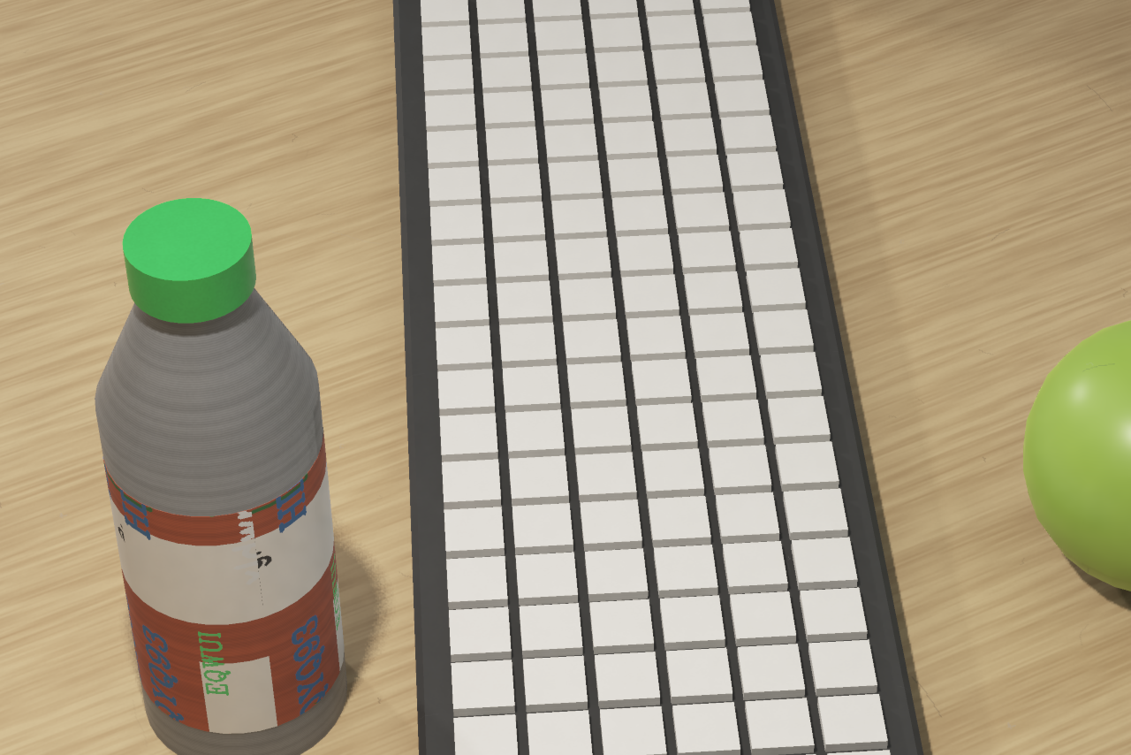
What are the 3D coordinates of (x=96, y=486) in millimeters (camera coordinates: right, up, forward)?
(-136, -32, 847)

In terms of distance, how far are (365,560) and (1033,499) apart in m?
0.187

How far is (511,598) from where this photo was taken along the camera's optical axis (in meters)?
0.793

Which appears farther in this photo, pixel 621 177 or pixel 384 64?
pixel 384 64

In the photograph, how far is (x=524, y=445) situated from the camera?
833 mm

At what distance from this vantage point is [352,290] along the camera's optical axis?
0.909 meters

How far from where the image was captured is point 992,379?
2.873 feet

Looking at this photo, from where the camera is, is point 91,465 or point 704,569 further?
point 91,465

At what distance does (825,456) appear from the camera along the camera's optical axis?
82.8 cm

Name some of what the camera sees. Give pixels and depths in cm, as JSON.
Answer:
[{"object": "keyboard", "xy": [629, 394], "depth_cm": 85.2}]

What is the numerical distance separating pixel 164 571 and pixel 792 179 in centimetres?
28.8

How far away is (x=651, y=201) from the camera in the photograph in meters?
0.913

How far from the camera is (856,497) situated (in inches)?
32.30

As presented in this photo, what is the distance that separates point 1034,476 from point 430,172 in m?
0.234

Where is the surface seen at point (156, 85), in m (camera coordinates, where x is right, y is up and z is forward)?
(-0.138, 0.099, 0.988)

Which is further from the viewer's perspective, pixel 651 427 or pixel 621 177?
pixel 621 177

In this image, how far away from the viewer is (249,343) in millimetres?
690

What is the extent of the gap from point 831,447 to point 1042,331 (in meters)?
0.098
